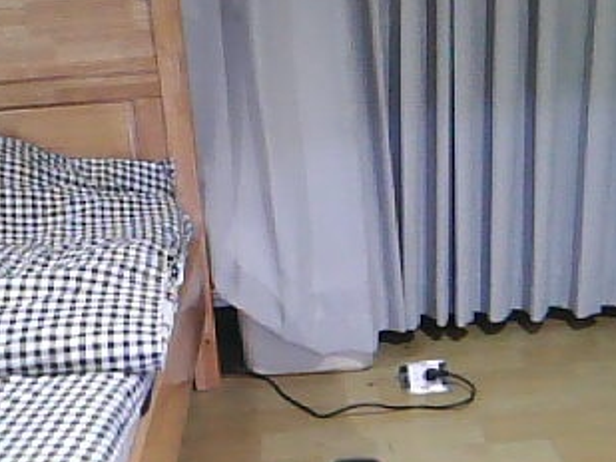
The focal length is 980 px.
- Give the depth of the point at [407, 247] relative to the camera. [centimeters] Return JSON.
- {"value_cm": 259.1}
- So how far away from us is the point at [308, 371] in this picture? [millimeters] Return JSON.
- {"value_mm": 2305}
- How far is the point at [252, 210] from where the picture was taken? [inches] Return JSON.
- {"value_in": 94.6}
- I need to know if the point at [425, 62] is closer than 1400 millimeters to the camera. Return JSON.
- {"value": false}
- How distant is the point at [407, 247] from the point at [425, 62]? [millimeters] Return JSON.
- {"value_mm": 477}
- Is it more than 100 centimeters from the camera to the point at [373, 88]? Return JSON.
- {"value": true}
